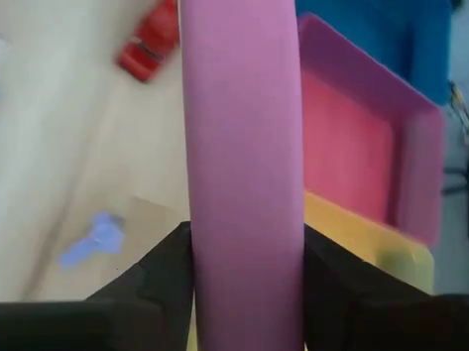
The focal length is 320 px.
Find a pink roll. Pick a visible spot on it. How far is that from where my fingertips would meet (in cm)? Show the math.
Where the fingertips would meet: at (241, 235), depth ≈ 10.9 cm
Pink roll: at (240, 46), depth ≈ 8.3 cm
Forward = object depth - fingertip depth = 8.3 - 10.9 = -2.6 cm
Right of the fingertips ≈ -0.3 cm
Down from the fingertips ≈ -5.3 cm
Straight-line distance = √(forward² + right² + down²) = √((-2.6)² + (-0.3)² + (-5.3)²) = 5.9 cm
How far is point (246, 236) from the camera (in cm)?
8.4
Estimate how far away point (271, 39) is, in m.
0.083
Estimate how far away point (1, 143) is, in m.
0.248
